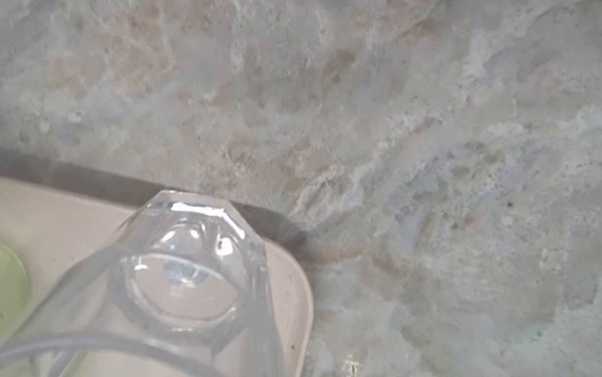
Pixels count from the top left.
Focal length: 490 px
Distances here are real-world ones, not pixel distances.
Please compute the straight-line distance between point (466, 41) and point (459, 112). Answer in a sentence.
Measured in 3D, the distance from point (466, 41) to point (459, 112) is 1.3in.
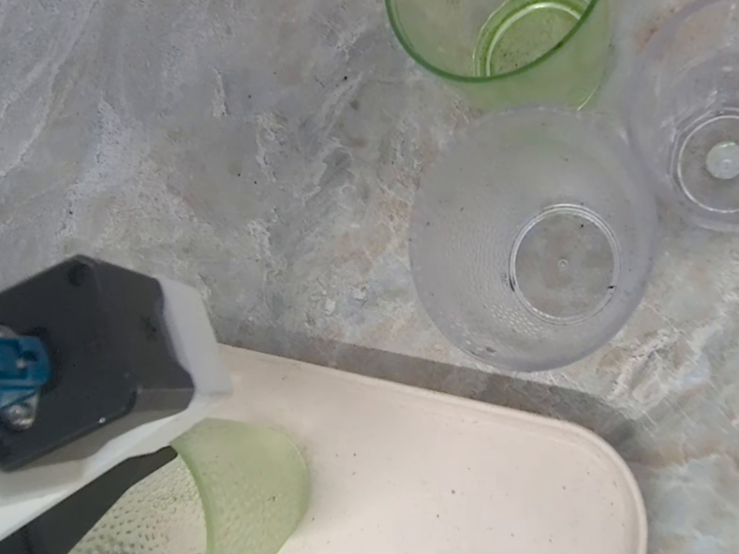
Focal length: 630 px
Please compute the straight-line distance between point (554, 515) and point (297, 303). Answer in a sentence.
Measured in 3D, the distance from point (554, 515) to point (297, 303) is 5.8in.
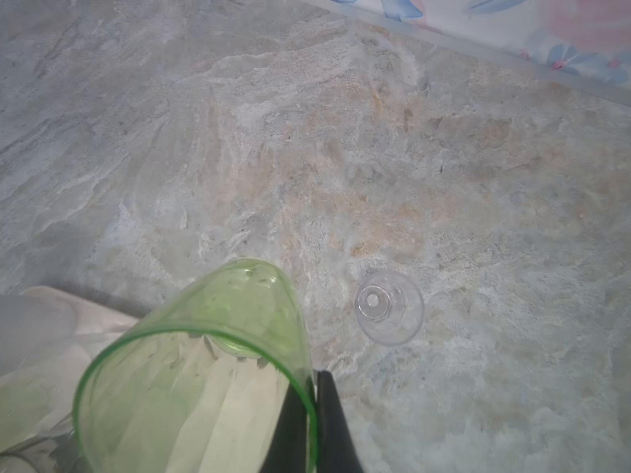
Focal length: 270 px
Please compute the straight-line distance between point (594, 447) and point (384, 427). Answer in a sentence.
Measured in 3D, the distance from point (594, 447) to point (384, 427) is 9.1in.
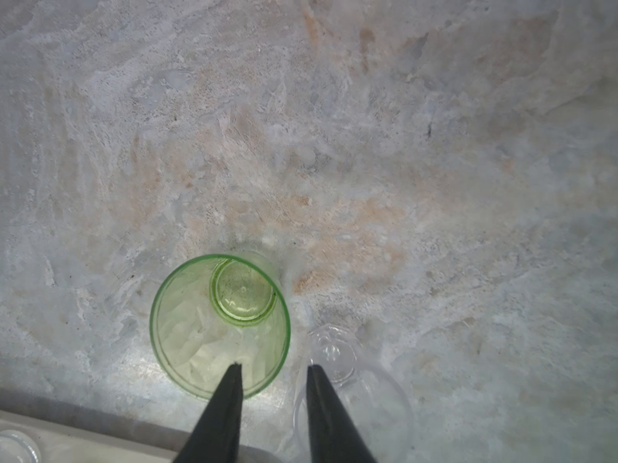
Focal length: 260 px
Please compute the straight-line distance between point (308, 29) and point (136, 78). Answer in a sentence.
Measured in 3D, the distance from point (308, 29) to point (136, 78) is 5.5in.
